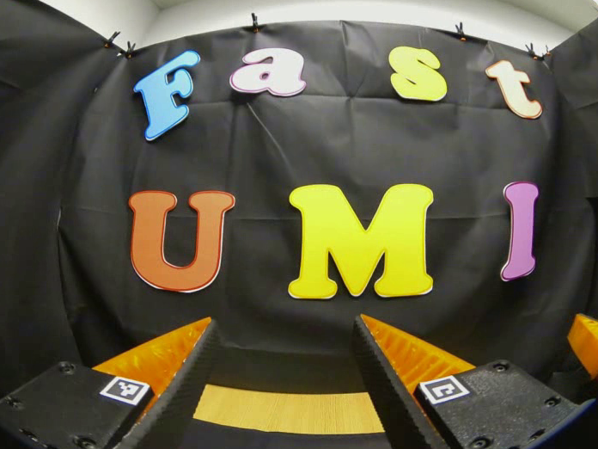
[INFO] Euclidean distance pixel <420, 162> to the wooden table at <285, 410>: 78 cm
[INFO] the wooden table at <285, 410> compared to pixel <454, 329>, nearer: the wooden table at <285, 410>
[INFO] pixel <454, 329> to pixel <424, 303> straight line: 13 cm
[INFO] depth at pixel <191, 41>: 79 cm
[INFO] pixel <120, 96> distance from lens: 76 cm
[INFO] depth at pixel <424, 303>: 64 cm
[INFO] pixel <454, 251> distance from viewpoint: 64 cm
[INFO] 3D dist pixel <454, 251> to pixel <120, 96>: 124 cm
